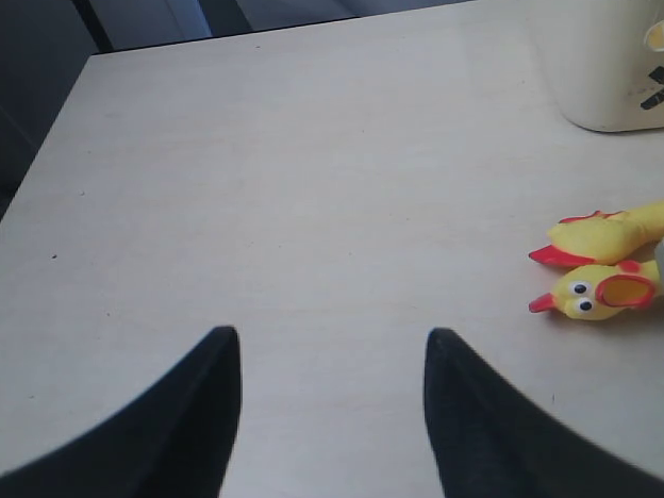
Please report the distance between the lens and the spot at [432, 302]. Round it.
41 centimetres
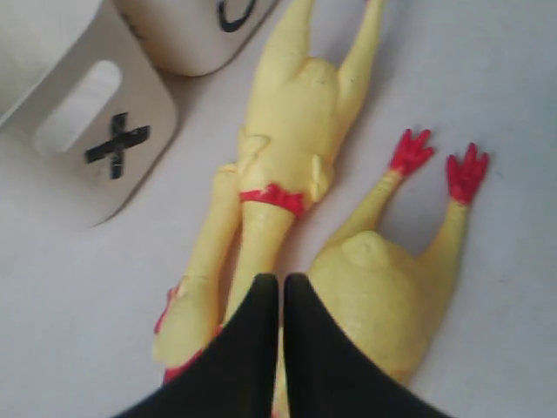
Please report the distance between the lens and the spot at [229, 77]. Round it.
44 centimetres
